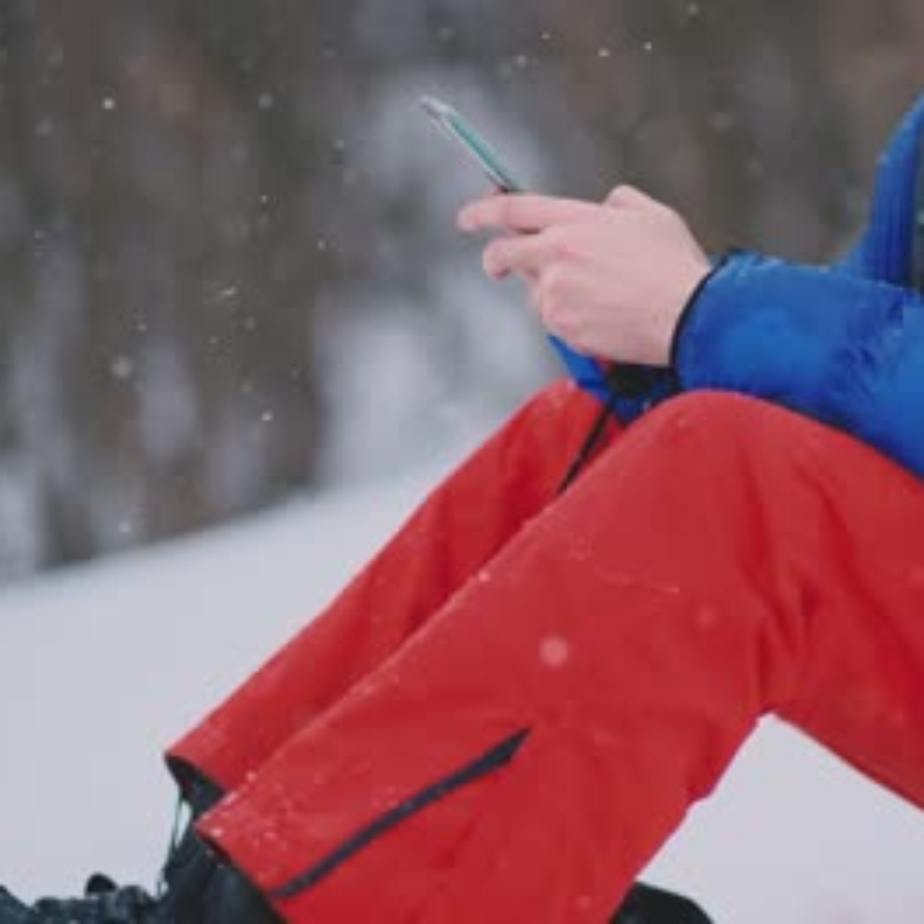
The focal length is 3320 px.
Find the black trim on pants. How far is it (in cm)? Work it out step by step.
Pixel: (404, 813)
Endpoints: (274, 894), (526, 733)
Apparent size = √((526 − 274)² + (894 − 733)²) = 299 px
Real size ≈ 18.7 cm
Distance = focal length × real size / apparent size = 3320 × 18.7 / 299 = 207.6 cm
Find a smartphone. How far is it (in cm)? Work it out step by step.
Pixel: (470, 141)
Endpoints: (425, 96), (519, 190)
Apparent size = √((519 − 425)² + (190 − 96)²) = 133 px
Real size ≈ 10.1 cm
Distance = focal length × real size / apparent size = 3320 × 10.1 / 133 = 252.1 cm
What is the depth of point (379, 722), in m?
2.09
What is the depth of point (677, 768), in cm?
211.1
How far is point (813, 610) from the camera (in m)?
2.16
